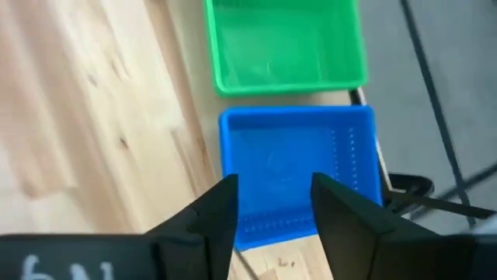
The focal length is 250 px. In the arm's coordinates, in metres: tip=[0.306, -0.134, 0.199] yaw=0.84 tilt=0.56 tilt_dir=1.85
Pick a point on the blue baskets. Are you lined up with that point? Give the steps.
Blue baskets: pixel (295, 148)
Going straight down, the gripper lands at: (204, 173)
Offset right in the picture ~ 0.099 m
Offset up in the picture ~ 0.029 m
Picture right, in the arm's axes = (cos(yaw), sin(yaw)) = (cos(0.84), sin(0.84)) = (0.667, 0.745)
Picture up, in the arm's axes = (-sin(yaw), cos(yaw)) = (-0.745, 0.667)
Move = offset right * picture right + offset up * picture up = 0.099 * (0.667, 0.745) + 0.029 * (-0.745, 0.667) = (0.044, 0.093) m
New position = tip + move = (0.306, -0.134) + (0.044, 0.093) = (0.350, -0.041) m
Length of the move = sqrt(0.044**2 + 0.093**2) = 0.103 m
Lined up (within 0.02 m)? 0.103 >= 0.02, so no
